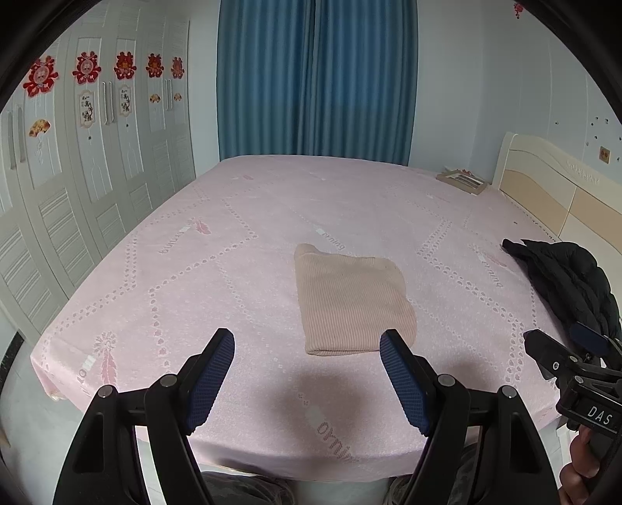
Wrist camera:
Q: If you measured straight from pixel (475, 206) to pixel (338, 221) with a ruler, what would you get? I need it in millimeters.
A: 897
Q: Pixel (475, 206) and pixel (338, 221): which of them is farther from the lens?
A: pixel (475, 206)
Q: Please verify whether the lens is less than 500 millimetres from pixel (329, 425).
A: Yes.
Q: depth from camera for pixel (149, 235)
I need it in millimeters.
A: 703
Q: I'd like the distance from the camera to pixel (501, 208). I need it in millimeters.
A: 1120
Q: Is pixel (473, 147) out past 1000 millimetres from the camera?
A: Yes.
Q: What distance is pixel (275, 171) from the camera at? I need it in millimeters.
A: 1238
